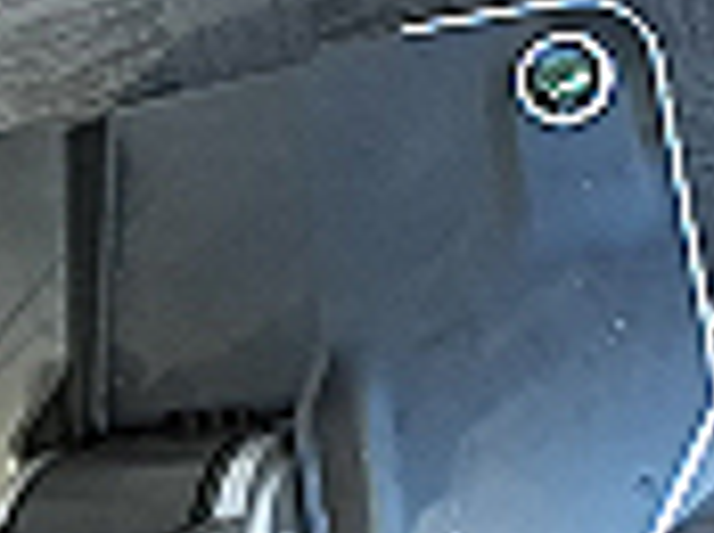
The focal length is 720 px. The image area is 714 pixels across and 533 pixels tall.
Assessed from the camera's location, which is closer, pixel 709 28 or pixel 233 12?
pixel 709 28

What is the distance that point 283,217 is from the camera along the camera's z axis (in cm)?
46.4

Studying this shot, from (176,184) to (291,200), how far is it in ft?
0.30

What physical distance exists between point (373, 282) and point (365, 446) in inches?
3.78

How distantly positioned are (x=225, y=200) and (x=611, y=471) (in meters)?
0.29

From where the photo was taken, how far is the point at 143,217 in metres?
0.51

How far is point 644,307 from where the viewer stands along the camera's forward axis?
37.7 cm

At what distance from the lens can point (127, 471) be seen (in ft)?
1.34

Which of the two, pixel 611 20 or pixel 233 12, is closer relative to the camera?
pixel 611 20

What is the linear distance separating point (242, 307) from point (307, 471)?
116mm

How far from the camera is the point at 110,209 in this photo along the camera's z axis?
0.52 m

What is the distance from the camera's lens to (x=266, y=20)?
2.710 feet

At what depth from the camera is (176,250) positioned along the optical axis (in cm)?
49.1

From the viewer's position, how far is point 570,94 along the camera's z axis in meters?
0.40

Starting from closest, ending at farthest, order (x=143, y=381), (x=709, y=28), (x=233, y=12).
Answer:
(x=143, y=381)
(x=709, y=28)
(x=233, y=12)

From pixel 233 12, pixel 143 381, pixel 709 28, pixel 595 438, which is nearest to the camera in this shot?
pixel 595 438

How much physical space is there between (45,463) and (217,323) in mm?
128

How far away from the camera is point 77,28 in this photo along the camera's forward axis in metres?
0.92

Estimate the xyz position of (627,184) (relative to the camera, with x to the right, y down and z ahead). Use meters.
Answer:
(0.150, -0.046, 0.388)

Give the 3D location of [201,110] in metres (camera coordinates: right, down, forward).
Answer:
(-0.108, -0.109, 0.504)

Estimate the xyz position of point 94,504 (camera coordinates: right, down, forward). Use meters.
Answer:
(-0.141, 0.128, 0.402)

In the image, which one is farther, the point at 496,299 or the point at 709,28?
the point at 709,28

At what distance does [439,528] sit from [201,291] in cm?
21.4
